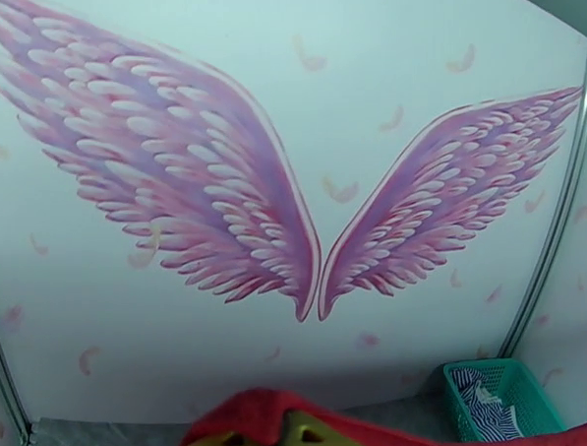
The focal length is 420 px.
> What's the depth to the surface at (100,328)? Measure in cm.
63.0 centimeters.
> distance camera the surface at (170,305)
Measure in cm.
65.0 centimeters.
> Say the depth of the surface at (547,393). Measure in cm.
82.8 centimeters.
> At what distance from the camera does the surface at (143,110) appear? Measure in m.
0.516 meters.
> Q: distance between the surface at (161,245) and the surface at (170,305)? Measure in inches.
4.4 inches.
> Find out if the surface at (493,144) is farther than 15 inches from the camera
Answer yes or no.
Yes.
